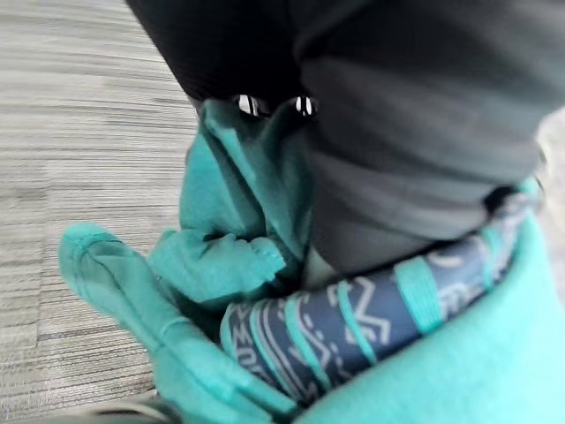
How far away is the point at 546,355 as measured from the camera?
0.228 feet

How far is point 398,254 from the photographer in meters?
0.069

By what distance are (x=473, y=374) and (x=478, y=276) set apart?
0.022 meters

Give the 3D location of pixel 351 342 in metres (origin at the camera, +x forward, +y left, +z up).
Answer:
(0.064, -0.015, -0.029)

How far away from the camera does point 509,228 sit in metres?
0.063

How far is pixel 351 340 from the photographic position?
6.4 cm

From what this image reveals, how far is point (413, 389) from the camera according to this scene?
60mm

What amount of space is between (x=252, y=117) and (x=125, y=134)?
878 mm

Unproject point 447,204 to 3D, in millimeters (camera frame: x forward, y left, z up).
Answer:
(63, -37, 4)

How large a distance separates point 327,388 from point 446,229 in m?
0.049

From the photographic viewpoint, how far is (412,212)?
0.204 feet

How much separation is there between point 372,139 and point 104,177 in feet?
2.754

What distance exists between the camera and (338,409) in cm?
6.0

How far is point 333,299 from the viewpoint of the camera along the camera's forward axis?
0.066 metres

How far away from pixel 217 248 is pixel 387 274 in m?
0.046

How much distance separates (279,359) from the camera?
0.225 ft

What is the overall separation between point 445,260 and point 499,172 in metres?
0.023

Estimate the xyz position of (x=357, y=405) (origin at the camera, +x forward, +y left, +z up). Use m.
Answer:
(0.060, -0.015, -0.042)
